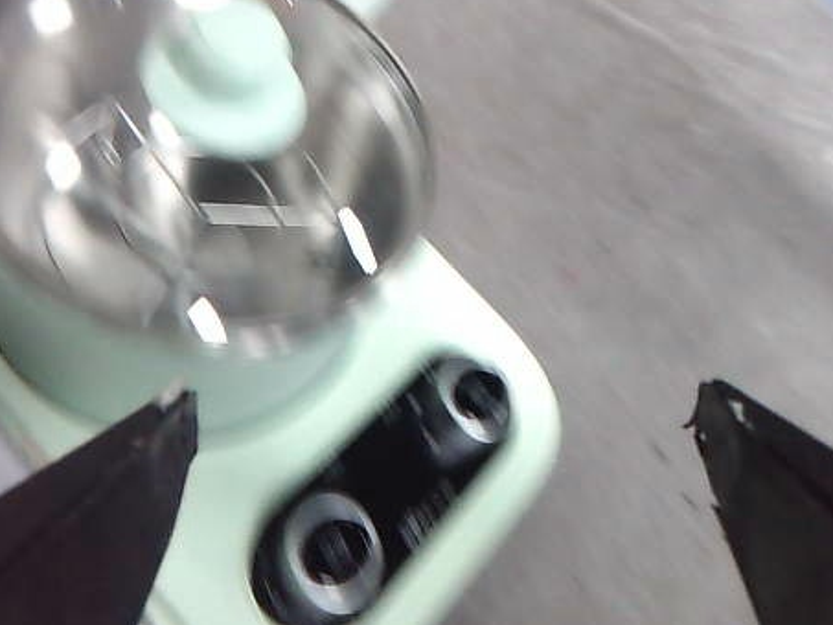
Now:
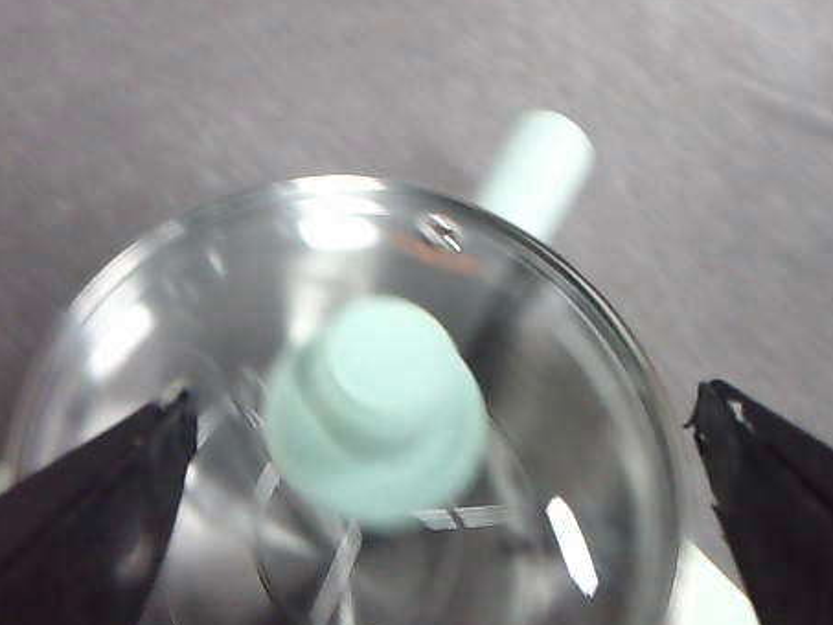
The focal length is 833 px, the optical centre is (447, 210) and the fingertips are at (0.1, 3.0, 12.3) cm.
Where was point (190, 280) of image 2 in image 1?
out of view
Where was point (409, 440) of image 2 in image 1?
[247, 90]
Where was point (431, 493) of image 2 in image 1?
[258, 134]
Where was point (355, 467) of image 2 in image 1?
[207, 105]
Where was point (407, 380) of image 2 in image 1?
[252, 50]
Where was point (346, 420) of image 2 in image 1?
[208, 65]
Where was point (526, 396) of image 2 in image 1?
[339, 146]
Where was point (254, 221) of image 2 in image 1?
out of view
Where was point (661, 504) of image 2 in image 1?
[421, 187]
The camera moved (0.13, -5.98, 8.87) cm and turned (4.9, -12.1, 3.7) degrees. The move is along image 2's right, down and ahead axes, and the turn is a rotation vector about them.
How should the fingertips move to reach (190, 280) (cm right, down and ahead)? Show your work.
In image 1: out of view, so can't triangulate
Depth by eye ≈ 22.3 cm
Right of the camera = (x − centre x) × depth / focal length = (190 − 447) × 22.3 / 833 = -6.9 cm
Down from the camera = (y − centre y) × depth / focal length = (280 − 210) × 22.3 / 833 = 1.9 cm
Offset = (right, down, depth) − fingertips = (-6.9, 1.9, 22.3) − (0.1, 3.0, 12.3) = (-7.0, -1.1, 10.0) cm
Is that point where the fingertips would close? no
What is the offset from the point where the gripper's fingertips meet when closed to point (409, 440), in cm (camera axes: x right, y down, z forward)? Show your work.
In image 1: (247, 90)
Lens distortion: small
Without the rotation = (247, 90) rotated by (-4.9, 12.1, -3.7) degrees = (423, 172)
Shift in y = 172 − 440 = -268 px
Pixels from centre = 172 − 210 = -38 px
Depth = (focal length × move down − pixels from centre × move ahead) / shift = (833 × (-5.98) − (-38) × 8.87) / (-268) = (-4981.34 − (-337.06)) / (-268) = -4644.28 / (-268) = 17.3 cm
Right of the camera = (x − centre x) × depth / focal length = (409 − 447) × 17.3 / 833 = -0.8 cm
Down from the camera = (y − centre y) × depth / focal length = (440 − 210) × 17.3 / 833 = 4.8 cm
Offset = (right, down, depth) − fingertips = (-0.8, 4.8, 17.3) − (0.1, 3.0, 12.3) = (-0.9, 1.8, 5.0) cm
Is that point where the fingertips would close? no
